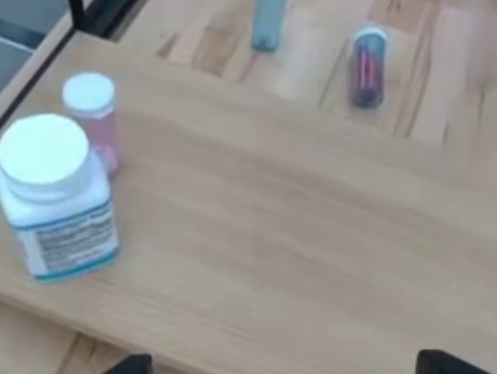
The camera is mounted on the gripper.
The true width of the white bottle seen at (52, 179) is 4.8 centimetres.
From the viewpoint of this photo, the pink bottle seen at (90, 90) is 31.3 centimetres away.
